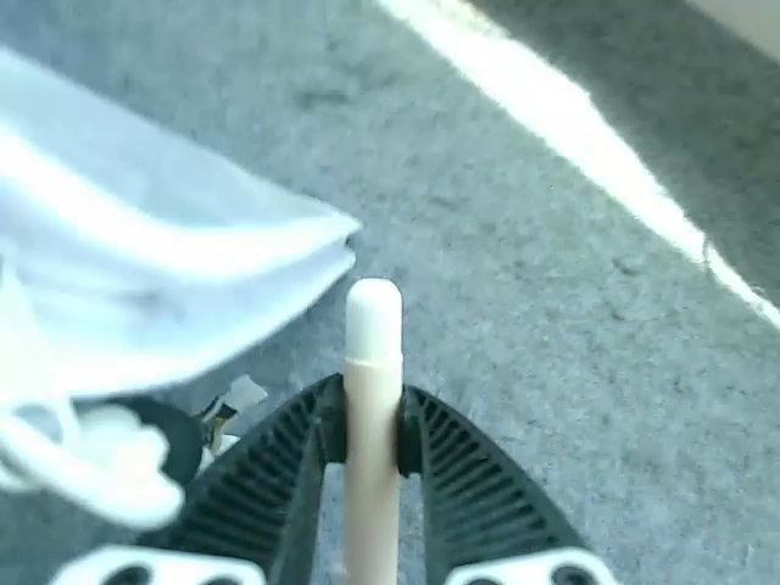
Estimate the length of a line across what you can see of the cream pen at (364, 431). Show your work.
True size ~ 1.1 cm
Endpoints: (347, 431), (395, 431)
Size in pixels = 395 - 347 = 48 px
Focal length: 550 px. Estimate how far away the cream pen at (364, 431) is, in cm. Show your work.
Distance = focal length * true size / size in pixels = 550 * 1.1 / 48 = 12.6 cm
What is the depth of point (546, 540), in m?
0.08
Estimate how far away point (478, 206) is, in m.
0.29
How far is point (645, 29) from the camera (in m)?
0.35
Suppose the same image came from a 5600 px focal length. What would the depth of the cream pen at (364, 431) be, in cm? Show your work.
Distance = focal length * true size / size in pixels = 5600 * 1.1 / 48 = 128.3 cm
